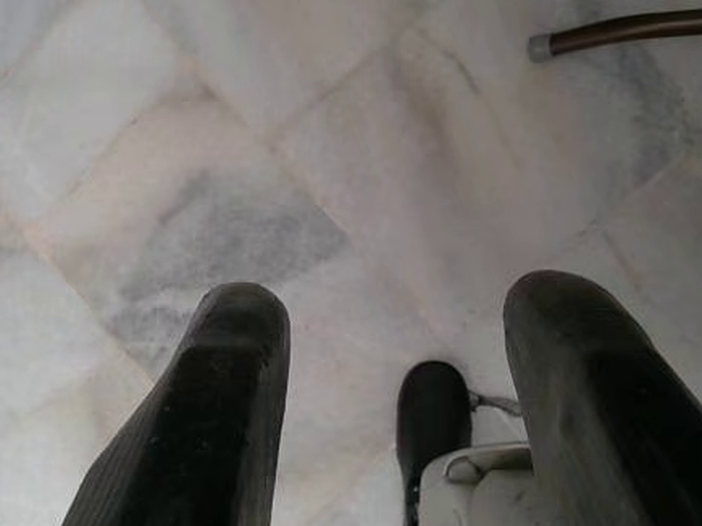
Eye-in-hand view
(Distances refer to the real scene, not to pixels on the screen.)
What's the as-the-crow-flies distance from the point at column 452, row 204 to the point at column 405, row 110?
10.9 cm
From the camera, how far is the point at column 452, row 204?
66.5 cm
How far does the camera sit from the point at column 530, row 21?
68.2 cm
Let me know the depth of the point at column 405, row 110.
68.0 cm
